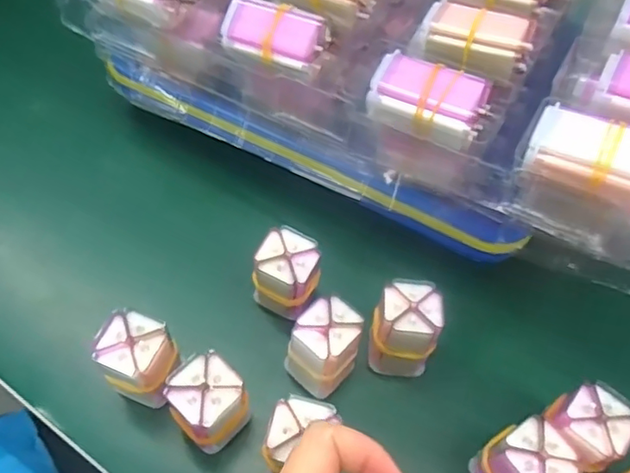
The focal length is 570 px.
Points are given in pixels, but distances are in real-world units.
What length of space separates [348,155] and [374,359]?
130 mm

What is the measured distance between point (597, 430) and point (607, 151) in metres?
0.14

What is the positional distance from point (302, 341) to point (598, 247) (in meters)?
0.15

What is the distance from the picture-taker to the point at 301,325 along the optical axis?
0.31 metres

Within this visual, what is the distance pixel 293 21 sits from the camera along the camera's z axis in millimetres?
321

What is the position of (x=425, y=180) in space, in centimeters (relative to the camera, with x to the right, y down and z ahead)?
(7.0, -3.6, 36.2)

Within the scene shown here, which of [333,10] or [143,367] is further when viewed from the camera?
[333,10]

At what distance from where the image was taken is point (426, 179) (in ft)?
1.19

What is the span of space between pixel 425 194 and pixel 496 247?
55 millimetres

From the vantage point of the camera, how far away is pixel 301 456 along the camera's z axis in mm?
221

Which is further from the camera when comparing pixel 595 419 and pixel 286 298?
pixel 286 298

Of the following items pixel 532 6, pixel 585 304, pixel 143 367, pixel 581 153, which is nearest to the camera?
pixel 581 153

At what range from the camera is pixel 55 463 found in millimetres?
501

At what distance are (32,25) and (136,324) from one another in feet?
1.27

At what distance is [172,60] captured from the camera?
1.290 ft

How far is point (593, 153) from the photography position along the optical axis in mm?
261

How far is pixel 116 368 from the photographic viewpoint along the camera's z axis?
11.70 inches

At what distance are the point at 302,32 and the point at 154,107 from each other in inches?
5.83

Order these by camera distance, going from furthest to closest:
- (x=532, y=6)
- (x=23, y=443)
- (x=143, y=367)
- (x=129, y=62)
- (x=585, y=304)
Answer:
1. (x=23, y=443)
2. (x=585, y=304)
3. (x=129, y=62)
4. (x=532, y=6)
5. (x=143, y=367)

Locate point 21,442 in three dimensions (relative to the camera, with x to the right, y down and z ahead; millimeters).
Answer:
(-270, 189, 520)

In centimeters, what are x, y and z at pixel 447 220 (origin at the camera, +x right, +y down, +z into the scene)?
(8.5, -1.0, 36.2)

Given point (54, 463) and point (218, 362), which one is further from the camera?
point (54, 463)

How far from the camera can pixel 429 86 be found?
29.1 centimetres
